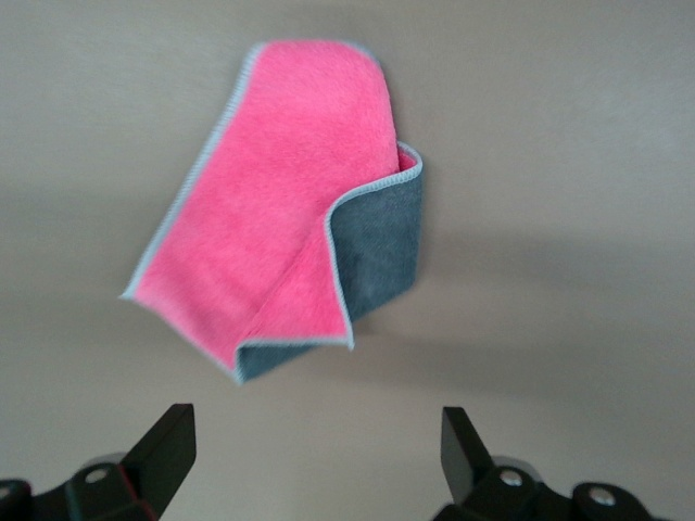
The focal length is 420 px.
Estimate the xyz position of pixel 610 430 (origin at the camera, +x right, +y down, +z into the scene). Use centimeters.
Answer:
(19.1, 12.3, 30.4)

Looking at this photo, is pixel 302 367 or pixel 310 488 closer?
pixel 302 367

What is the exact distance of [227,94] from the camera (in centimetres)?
26.2

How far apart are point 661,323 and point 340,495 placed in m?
0.266

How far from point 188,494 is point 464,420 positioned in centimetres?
29.8

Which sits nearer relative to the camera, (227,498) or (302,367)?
(302,367)

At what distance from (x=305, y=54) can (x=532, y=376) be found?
0.261m

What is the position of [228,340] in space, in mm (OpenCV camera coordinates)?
(-87, 56, 301)

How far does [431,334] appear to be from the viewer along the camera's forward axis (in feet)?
0.968

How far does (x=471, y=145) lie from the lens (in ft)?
0.859

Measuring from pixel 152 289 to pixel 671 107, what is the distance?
0.348 meters

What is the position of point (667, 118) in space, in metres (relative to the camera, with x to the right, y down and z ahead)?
(0.191, -0.086, 0.250)

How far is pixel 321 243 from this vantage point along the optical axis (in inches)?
10.44

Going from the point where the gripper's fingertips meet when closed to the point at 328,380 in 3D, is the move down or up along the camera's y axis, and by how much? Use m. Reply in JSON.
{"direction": "down", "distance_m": 0.027}

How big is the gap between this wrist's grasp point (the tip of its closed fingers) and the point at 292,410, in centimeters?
16.3

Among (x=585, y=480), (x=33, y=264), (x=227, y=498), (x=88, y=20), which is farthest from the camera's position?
(x=227, y=498)

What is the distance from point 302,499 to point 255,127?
0.284m

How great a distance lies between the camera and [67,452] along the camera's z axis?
334mm

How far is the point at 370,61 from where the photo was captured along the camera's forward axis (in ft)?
0.803

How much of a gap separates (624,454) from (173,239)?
360 millimetres

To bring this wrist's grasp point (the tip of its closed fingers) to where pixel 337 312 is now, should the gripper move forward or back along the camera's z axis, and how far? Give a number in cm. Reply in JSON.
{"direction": "forward", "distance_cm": 10.6}

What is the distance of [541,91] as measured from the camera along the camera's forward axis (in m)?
0.250

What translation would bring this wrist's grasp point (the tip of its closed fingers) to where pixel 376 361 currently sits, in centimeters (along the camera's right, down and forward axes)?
(2.9, 1.2, 13.8)

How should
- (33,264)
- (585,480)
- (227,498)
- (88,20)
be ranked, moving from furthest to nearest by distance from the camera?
(227,498)
(585,480)
(33,264)
(88,20)

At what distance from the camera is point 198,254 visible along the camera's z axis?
0.284m

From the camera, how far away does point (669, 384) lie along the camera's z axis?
0.293m
